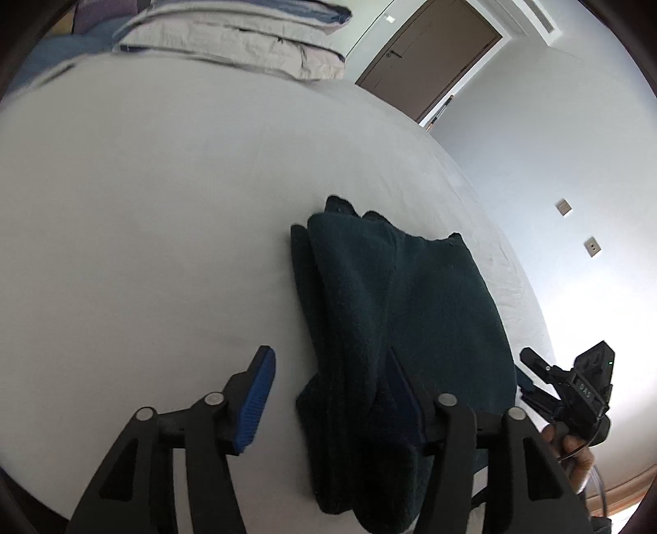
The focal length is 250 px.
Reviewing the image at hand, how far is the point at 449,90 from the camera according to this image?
2.034 m

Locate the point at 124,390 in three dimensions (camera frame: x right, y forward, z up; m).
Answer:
(-0.105, 0.090, -0.056)

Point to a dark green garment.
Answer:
[393, 312]

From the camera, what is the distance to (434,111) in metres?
2.284

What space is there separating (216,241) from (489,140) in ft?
8.104

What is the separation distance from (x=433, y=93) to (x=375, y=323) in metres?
3.242

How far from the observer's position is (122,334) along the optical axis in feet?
0.339

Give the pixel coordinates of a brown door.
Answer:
[431, 53]

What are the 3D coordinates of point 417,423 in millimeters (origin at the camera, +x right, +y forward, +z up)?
(28, 67, -44)

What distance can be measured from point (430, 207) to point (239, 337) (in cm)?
48.5

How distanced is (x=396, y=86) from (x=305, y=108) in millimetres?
2670

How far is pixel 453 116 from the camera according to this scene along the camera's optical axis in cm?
205.4

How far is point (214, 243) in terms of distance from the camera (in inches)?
6.94

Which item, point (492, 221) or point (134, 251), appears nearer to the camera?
point (134, 251)

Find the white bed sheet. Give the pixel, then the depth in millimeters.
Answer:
(144, 206), 164 millimeters

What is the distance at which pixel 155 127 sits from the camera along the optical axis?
0.707 feet

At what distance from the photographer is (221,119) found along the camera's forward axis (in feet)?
0.953

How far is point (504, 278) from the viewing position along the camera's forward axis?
0.523 m

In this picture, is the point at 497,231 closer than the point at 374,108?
Yes

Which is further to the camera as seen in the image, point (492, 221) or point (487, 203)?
point (487, 203)
